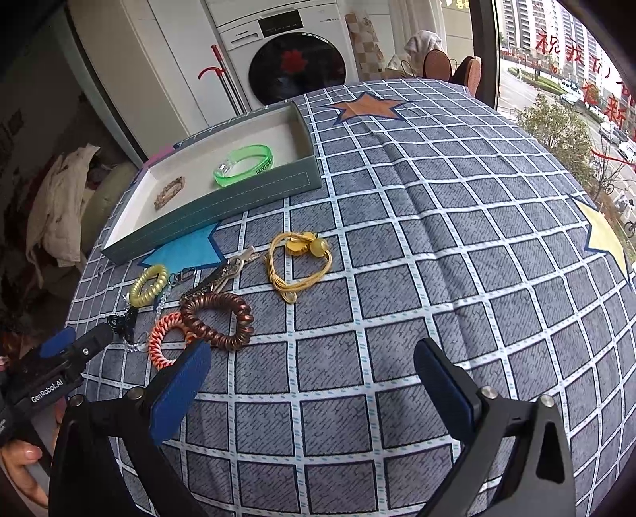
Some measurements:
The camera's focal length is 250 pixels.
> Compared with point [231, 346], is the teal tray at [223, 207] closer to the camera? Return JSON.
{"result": false}
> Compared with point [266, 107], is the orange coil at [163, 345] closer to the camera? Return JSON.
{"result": true}
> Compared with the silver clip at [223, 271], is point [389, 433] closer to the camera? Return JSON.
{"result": true}
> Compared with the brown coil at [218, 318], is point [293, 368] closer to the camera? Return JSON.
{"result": true}
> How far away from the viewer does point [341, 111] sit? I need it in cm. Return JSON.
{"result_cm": 32}
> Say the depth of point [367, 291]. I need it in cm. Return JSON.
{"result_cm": 15}
